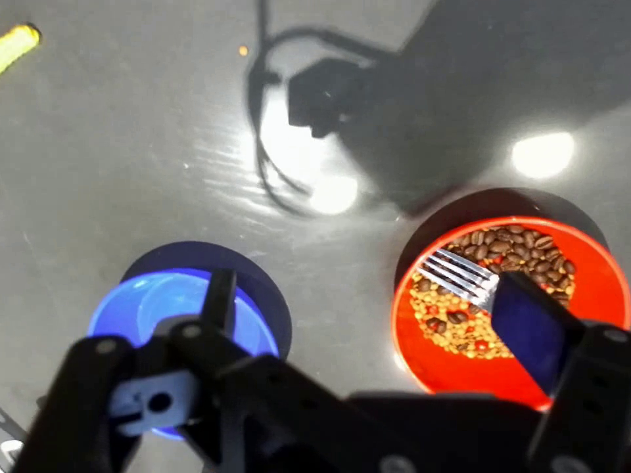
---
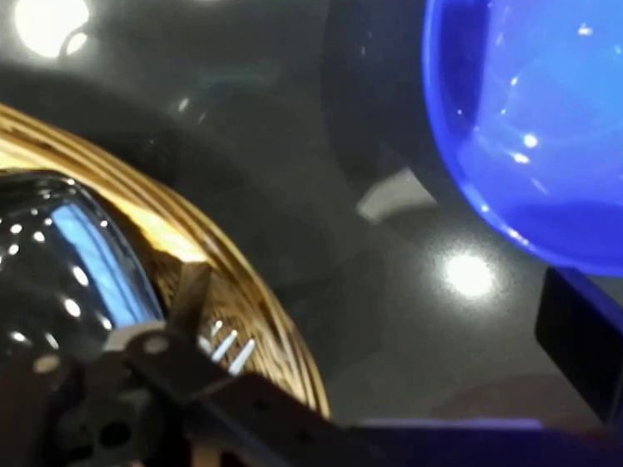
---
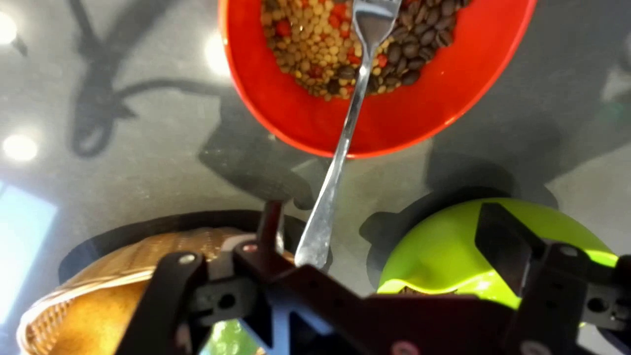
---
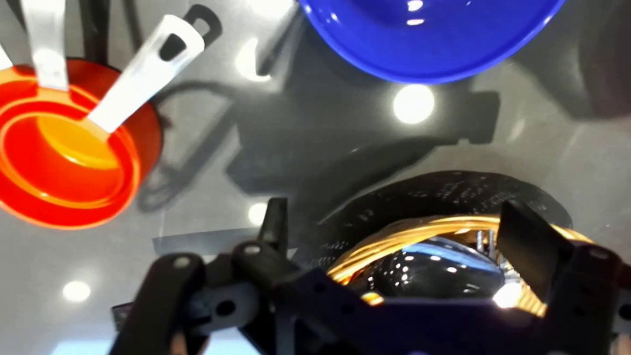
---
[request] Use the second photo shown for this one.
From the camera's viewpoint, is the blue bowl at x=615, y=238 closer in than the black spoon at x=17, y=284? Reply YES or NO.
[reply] NO.
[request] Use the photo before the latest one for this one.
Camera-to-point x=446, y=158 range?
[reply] 28.4 cm, roughly.
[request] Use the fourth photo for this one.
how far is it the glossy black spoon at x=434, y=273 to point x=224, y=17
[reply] Best guess: 21.5 cm.
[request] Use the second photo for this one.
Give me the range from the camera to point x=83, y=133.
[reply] 19.8 cm from the camera.
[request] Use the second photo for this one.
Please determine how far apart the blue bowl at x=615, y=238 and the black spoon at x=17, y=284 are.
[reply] Around 17.8 cm.
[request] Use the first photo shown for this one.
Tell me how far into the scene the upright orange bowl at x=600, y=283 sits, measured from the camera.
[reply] Close to 31.3 cm.
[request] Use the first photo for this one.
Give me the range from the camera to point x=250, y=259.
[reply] 35.3 cm or so.
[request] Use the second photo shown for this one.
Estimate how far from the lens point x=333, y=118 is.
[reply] It's 21.0 cm away.
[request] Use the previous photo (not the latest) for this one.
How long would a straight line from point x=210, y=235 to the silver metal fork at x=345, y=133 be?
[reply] Approximately 13.4 cm.
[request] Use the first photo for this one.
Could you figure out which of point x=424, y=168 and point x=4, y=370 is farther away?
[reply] Point x=4, y=370 is further.
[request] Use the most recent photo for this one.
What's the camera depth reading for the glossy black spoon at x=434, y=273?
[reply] Somewhere near 27.7 cm.
